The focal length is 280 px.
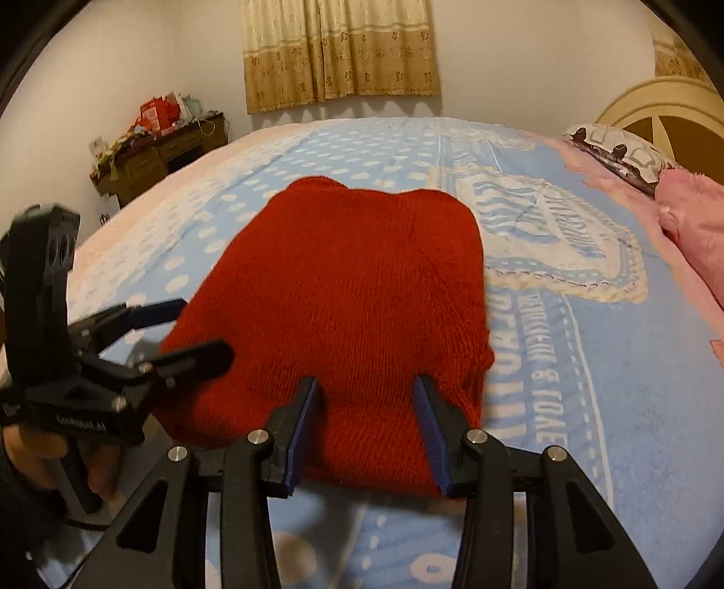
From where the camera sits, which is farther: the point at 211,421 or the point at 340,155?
the point at 340,155

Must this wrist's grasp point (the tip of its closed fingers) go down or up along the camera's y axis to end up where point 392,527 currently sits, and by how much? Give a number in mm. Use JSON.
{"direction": "down", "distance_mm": 56}

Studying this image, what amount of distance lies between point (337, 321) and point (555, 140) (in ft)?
3.92

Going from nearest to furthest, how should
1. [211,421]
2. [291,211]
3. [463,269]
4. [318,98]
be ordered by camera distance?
[211,421]
[463,269]
[291,211]
[318,98]

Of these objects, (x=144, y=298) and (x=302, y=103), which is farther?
(x=302, y=103)

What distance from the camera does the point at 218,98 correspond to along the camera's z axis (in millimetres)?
1705

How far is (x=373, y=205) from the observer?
0.733ft

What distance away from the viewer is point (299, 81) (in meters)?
1.54

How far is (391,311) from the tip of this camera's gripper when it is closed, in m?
0.04

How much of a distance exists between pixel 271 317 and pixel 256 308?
0.53 inches

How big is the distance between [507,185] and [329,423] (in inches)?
16.56

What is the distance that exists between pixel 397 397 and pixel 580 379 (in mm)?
120

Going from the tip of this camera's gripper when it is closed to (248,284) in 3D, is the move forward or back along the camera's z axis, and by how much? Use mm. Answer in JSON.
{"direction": "forward", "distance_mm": 34}

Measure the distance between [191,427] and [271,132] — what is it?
4.287 feet

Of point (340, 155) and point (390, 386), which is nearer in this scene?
point (390, 386)

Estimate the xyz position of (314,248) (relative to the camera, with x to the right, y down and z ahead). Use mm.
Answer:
(-35, -43, 184)

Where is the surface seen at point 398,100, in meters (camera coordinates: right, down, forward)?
(0.249, -1.577, 1.618)

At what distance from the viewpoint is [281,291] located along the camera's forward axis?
0.514ft

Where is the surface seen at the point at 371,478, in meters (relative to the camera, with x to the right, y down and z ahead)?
(0.002, 0.066, 0.096)

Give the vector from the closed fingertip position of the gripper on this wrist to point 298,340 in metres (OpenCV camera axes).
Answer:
(-0.034, -0.023, 0.005)

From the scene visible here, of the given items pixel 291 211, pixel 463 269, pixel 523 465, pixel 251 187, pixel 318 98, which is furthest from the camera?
pixel 318 98

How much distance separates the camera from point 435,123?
2.804 feet

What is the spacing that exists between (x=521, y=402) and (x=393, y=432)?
0.259ft

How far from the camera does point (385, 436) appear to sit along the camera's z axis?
0.339ft

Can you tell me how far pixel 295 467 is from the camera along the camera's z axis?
0.07 metres

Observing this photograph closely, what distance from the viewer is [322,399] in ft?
0.38

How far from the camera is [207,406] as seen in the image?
11.4 centimetres
